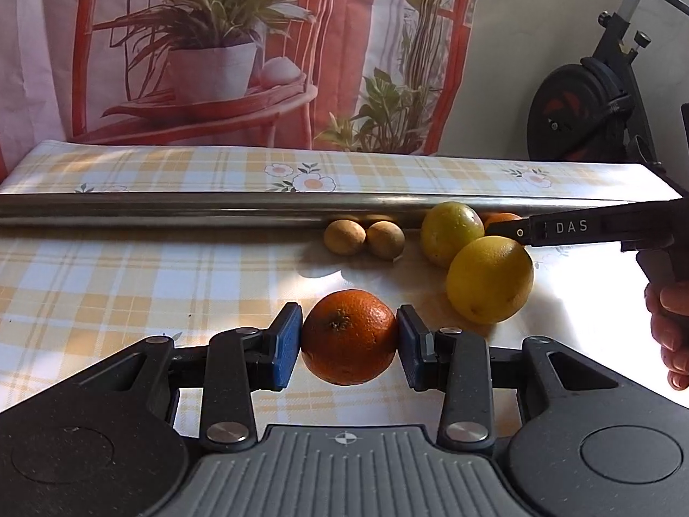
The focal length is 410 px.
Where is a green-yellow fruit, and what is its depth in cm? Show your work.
Pixel: (450, 224)
Opposite edges: (424, 253), (471, 209)
Span in the image = √((471 − 424)² + (253 − 209)²) = 64 px
Real span ≈ 4.6 cm
Distance from the camera = focal length × real span / span in the image = 410 × 4.6 / 64 = 29.5 cm
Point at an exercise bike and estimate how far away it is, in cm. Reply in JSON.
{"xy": [599, 104], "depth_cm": 105.1}
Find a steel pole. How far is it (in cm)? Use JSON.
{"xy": [192, 210], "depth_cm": 27.7}
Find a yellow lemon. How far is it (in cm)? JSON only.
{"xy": [489, 278], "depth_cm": 22.7}
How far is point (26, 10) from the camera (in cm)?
30.4
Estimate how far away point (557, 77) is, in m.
1.241
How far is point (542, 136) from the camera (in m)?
1.333
